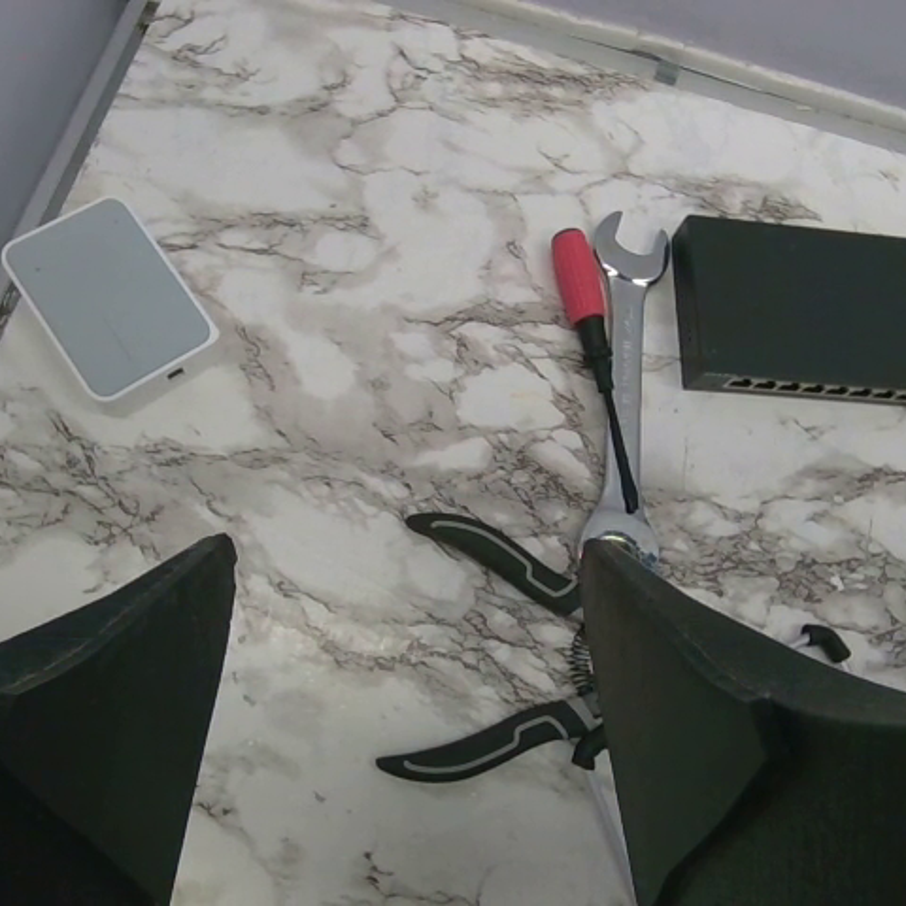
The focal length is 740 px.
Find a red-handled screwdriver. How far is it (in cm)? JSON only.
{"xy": [578, 274], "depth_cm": 41.3}
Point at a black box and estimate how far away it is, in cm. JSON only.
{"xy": [788, 310], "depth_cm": 41.1}
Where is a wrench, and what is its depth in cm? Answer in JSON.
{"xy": [629, 272], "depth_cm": 42.8}
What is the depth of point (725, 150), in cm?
47.2
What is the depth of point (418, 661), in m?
0.352
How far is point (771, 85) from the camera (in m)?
0.500
